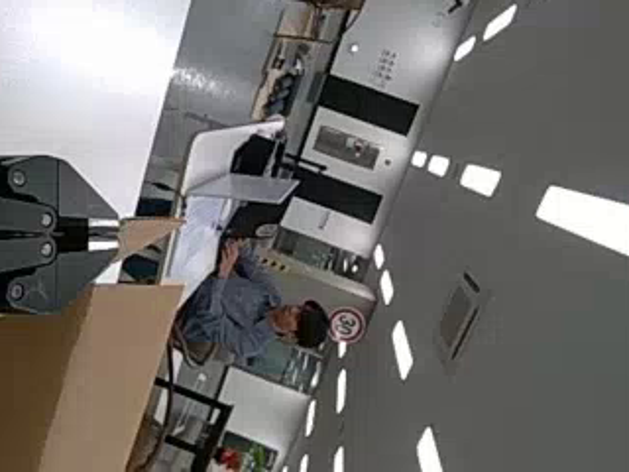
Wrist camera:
Q1. Range to the surface at (x=354, y=292)? Measure in cm. Just the number.
A1. 802

Q2. Find the depth of the surface at (x=443, y=172). Measure in cm. Just the number.
A2. 661

Q3. Let me know the depth of the surface at (x=421, y=366). Measure in cm. Just the number.
A3. 474

